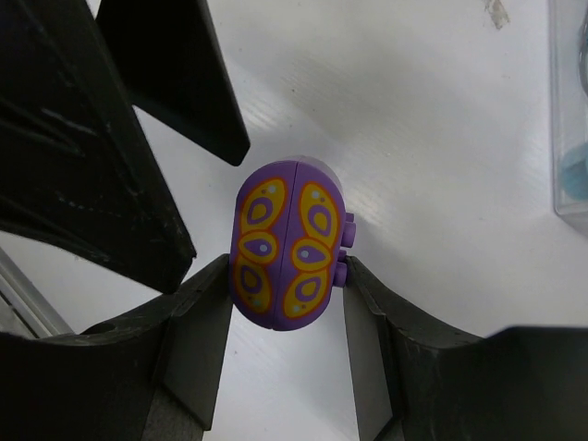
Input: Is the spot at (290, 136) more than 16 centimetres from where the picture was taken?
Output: yes
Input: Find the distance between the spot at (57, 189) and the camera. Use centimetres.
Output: That's 7 centimetres.
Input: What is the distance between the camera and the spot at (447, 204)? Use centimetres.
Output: I'd say 23 centimetres.
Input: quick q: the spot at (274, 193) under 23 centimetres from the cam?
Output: yes
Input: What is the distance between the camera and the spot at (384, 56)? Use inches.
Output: It's roughly 10 inches from the lens.
